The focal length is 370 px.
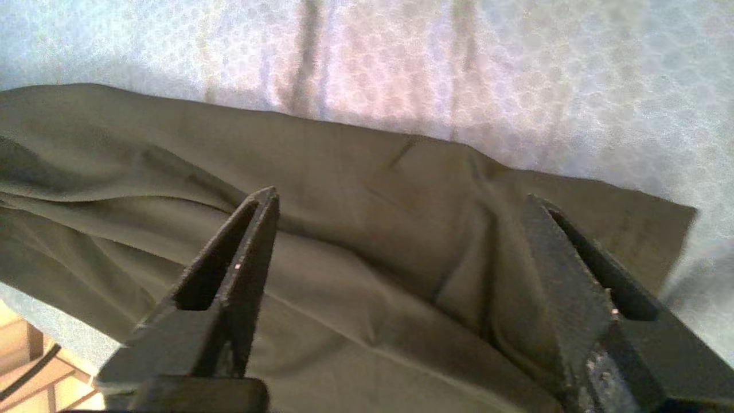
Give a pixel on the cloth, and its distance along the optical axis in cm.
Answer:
[373,172], 18.3 cm

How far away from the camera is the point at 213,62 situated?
8.30 inches

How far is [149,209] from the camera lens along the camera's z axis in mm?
237

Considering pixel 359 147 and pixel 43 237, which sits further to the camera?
pixel 43 237

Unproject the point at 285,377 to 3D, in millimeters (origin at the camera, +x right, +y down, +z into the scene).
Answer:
(-51, 105, 228)

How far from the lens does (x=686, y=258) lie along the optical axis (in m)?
0.151

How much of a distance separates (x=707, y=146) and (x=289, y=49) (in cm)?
19.4

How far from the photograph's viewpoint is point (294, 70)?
0.645 ft

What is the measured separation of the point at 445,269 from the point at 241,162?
0.406ft

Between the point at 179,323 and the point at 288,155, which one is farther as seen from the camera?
the point at 288,155

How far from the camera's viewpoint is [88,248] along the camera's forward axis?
0.870 feet

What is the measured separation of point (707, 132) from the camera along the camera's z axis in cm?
14.8

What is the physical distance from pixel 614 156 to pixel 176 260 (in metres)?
0.246

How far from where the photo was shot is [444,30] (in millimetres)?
171

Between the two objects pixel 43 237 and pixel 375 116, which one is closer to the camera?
pixel 375 116

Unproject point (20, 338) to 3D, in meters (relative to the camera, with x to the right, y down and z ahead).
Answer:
(-1.374, 0.515, 1.455)

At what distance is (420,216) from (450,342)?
0.063 metres

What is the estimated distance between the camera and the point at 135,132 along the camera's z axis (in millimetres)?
228
